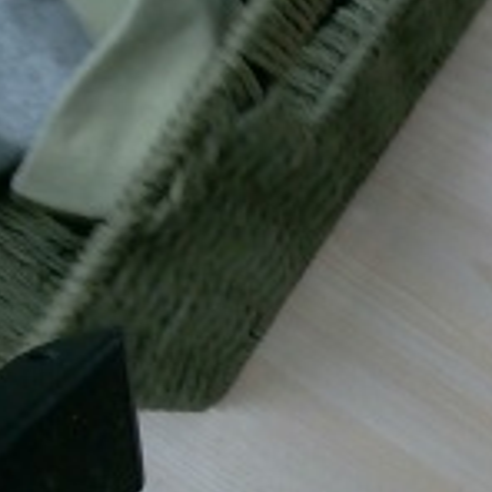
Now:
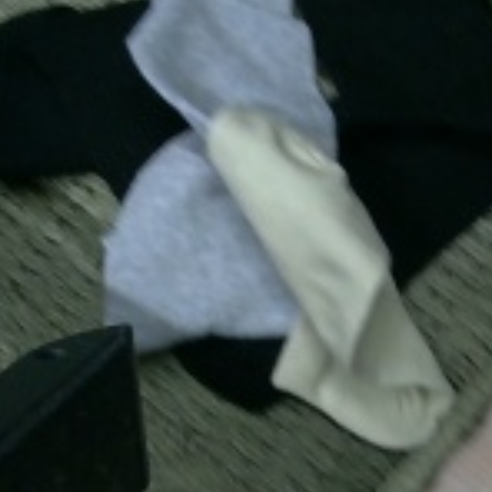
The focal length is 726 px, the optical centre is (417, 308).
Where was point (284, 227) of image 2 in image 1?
out of view
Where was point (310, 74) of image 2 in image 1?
out of view
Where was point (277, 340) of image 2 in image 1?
hidden
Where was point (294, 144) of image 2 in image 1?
out of view
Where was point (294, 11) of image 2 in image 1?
out of view
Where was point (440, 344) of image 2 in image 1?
hidden
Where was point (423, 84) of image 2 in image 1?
out of view
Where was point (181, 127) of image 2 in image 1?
out of view
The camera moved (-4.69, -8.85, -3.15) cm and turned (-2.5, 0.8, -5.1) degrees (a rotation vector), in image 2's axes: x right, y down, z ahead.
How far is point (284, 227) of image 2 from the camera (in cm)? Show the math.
In image 1: out of view, so can't triangulate
Depth by eye: about 24.6 cm
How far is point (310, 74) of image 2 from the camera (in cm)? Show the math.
In image 1: out of view, so can't triangulate
Depth by eye: about 29.8 cm
